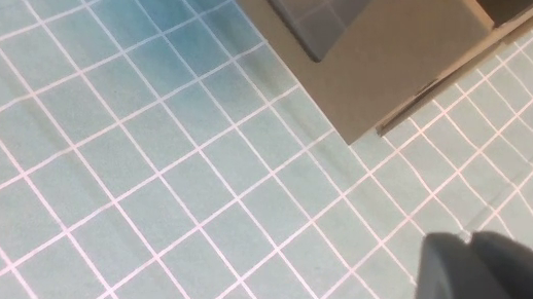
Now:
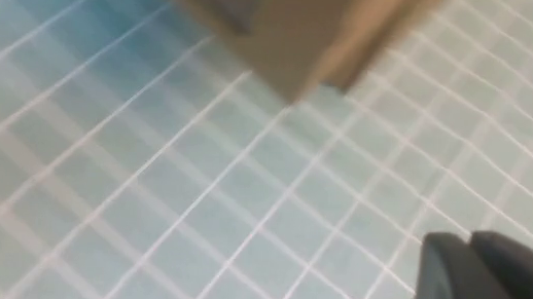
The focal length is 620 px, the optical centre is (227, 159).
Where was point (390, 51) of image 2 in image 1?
[432, 101]
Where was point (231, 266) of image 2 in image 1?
[243, 283]
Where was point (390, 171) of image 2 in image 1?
[413, 221]
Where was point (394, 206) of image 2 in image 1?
[411, 257]
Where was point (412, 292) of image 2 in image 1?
out of view
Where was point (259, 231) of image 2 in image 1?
[277, 255]
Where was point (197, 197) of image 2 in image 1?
[221, 206]
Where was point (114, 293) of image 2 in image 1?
[124, 285]
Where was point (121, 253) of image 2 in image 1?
[138, 246]
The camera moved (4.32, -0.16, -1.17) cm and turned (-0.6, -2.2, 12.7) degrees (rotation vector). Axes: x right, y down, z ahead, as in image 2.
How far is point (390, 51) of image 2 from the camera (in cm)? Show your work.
In image 1: (432, 101)
Lens distortion: small
Without the rotation = (432, 101) rotated by (0.6, 2.2, -12.7) degrees = (440, 47)
Disparity in x = 440 - 390 = 50 px
Pixels from centre = 440 - 227 = 213 px
Depth = (focal length * move right - pixels from centre * move ahead) / disparity = (620 * 4.32 - 213 * (-1.17)) / 50 = (2678.4 - (-249.21)) / 50 = 2927.61 / 50 = 58.6 cm
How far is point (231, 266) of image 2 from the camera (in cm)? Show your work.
In image 1: (243, 283)
Lens distortion: small
Without the rotation = (243, 283) rotated by (0.6, 2.2, -12.7) degrees = (293, 267)
Disparity in x = 293 - 231 = 62 px
Pixels from centre = 293 - 227 = 66 px
Depth = (focal length * move right - pixels from centre * move ahead) / disparity = (620 * 4.32 - 66 * (-1.17)) / 62 = (2678.4 - (-77.22)) / 62 = 2755.62 / 62 = 44.4 cm
